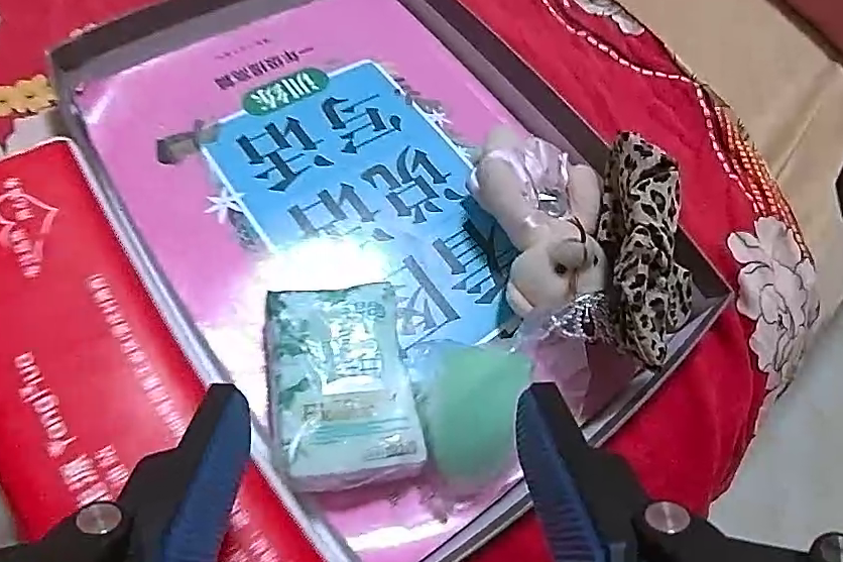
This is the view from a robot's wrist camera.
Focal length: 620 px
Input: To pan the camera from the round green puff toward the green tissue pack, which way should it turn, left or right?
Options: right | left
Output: left
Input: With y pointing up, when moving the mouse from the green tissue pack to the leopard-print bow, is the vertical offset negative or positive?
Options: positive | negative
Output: positive
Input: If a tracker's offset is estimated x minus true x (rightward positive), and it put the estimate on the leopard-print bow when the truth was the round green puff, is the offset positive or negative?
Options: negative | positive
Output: positive
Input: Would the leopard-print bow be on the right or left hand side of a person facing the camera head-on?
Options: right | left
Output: left
